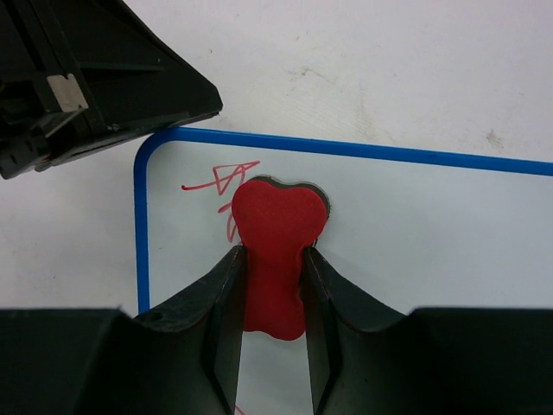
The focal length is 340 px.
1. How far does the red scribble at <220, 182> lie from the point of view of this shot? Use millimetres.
149 millimetres
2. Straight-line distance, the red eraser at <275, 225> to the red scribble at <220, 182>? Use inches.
1.2 inches
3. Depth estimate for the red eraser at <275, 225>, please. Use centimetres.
13.9 centimetres
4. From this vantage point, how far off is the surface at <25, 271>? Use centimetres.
26.6 centimetres
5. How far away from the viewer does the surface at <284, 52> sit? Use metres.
0.343 metres
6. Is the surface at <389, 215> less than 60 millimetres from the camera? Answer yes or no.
no
